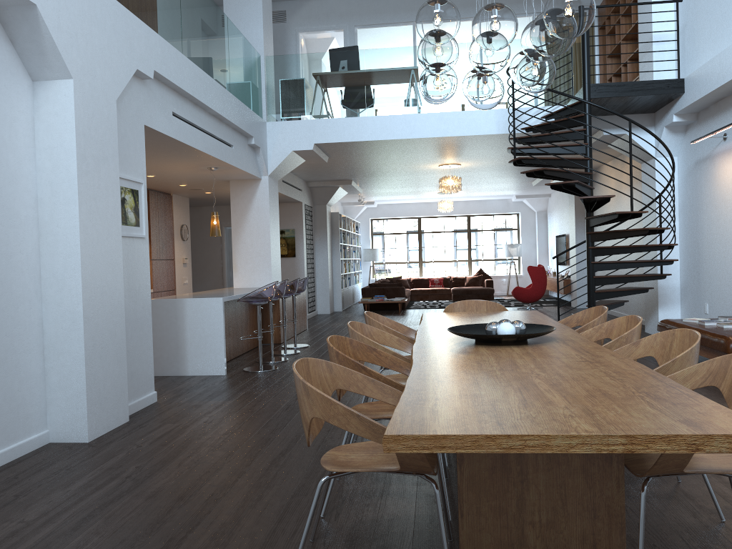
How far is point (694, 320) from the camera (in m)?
6.803
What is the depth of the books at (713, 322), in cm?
649.6
